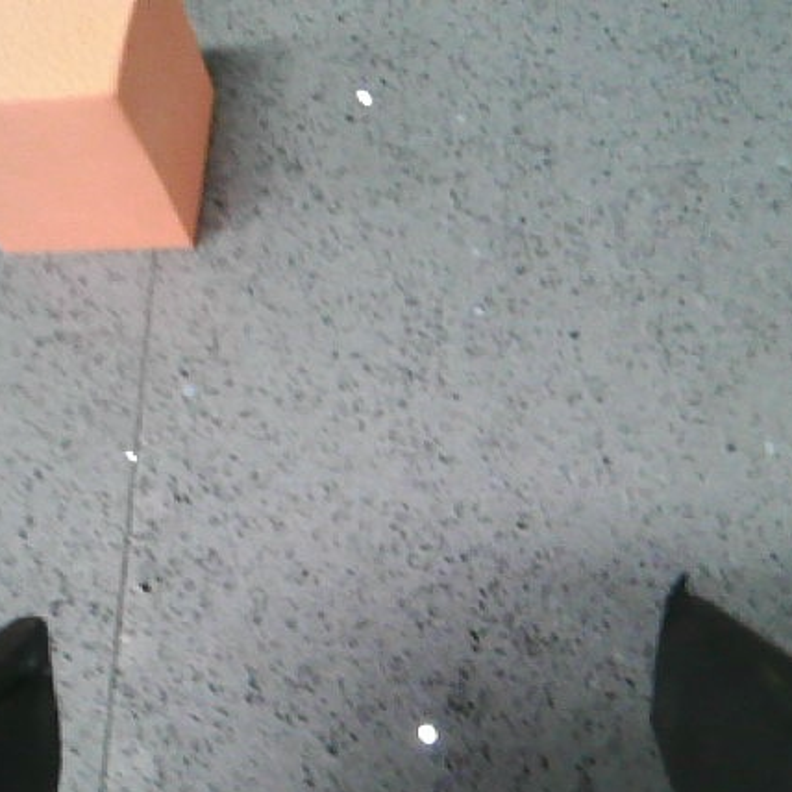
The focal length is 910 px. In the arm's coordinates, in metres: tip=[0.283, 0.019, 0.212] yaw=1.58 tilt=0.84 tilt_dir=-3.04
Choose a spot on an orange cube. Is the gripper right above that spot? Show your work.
Orange cube: pixel (61, 111)
Spot straight below the gripper: (410, 769)
Gap right in the picture: about -0.075 m
Gap up in the picture: about 0.147 m
Picture right, in the arm's axes = (cos(yaw), sin(yaw)) = (cos(1.58), sin(1.58)) = (-0.009, 1.000)
Picture up, in the arm's axes = (-sin(yaw), cos(yaw)) = (-1.000, -0.009)
Move = gap right * picture right + gap up * picture up = -0.075 * (-0.009, 1.000) + 0.147 * (-1.000, -0.009) = (-0.146, -0.076) m
Goal = tip + move = (0.283, 0.019) + (-0.146, -0.076) = (0.137, -0.057) m
Length of the move = sqrt((-0.146)^2 + (-0.076)^2) = 0.165 m
Lined up (within 0.02 m)? 0.165 >= 0.02, so no
